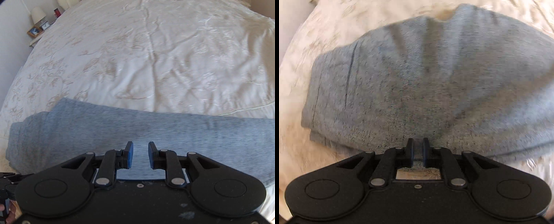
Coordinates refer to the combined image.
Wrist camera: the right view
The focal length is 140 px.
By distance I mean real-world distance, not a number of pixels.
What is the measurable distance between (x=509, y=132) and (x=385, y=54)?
0.192 meters

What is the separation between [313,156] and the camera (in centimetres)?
21.0

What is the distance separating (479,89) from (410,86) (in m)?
0.084

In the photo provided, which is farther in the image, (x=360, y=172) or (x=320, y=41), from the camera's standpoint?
(x=320, y=41)

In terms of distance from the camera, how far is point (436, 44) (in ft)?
0.543

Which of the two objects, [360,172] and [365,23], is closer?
[360,172]

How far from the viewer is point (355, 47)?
0.643ft

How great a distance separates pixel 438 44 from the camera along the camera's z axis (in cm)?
16.5

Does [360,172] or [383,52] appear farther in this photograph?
[383,52]

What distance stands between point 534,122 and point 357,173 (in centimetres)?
19.6

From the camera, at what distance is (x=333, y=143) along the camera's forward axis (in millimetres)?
189

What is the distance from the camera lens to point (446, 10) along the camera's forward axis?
224mm

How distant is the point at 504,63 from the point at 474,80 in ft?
0.177

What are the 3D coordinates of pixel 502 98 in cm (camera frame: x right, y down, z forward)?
(10.2, -1.6, 14.1)

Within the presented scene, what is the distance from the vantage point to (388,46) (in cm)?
18.3

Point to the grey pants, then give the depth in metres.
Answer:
[428, 78], 0.164 metres

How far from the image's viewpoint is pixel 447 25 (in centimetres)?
16.6

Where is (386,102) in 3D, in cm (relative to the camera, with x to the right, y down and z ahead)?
(-3.8, -1.2, 17.3)
